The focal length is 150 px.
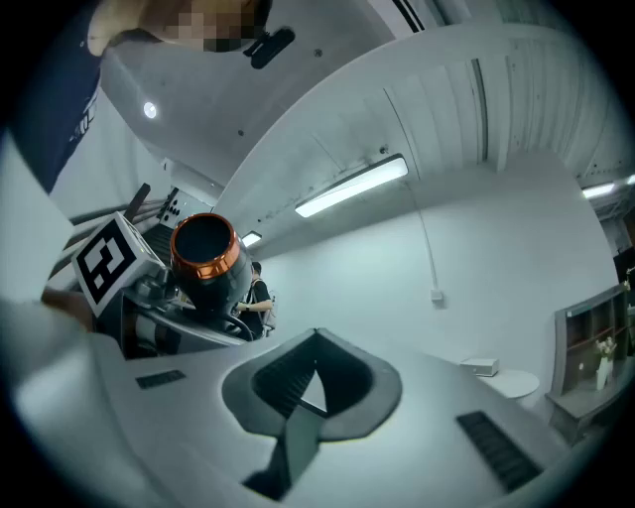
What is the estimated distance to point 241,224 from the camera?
255.5 cm

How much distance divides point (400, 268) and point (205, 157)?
4.917 meters

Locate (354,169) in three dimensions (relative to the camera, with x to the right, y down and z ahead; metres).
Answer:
(0.373, -0.874, 1.408)

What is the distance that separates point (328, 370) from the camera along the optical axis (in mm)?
86

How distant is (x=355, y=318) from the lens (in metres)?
1.365

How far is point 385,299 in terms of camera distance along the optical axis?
125.5 centimetres

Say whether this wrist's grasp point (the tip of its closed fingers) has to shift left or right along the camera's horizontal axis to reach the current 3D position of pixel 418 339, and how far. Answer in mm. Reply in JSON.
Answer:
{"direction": "right", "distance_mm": 787}

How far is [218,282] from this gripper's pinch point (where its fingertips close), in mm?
97

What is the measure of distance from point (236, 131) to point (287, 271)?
3.248m

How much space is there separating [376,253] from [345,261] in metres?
0.365

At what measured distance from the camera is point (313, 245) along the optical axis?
2156 mm

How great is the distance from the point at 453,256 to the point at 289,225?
7.462ft

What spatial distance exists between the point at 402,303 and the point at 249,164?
6.574ft

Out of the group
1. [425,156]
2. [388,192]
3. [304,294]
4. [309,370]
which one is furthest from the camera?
[304,294]

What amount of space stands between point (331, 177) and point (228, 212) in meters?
1.621

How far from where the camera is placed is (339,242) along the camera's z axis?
6.070 feet

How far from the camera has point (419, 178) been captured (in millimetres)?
1374

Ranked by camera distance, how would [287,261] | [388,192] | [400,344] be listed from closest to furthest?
[400,344] < [388,192] < [287,261]

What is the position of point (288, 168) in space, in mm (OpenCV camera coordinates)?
(-324, -912, 1456)

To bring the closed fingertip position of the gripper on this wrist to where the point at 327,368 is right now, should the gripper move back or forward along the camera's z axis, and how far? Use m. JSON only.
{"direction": "back", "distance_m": 0.020}

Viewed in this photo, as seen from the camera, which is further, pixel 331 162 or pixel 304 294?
pixel 304 294

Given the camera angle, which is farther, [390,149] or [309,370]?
[390,149]

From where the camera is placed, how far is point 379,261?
1425 millimetres

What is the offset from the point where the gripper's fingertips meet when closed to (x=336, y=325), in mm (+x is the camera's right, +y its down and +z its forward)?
(196, 699, 1355)

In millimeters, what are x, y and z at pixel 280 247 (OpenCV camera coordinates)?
(-717, -113, 2751)

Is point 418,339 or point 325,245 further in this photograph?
point 325,245

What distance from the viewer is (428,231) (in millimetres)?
1193
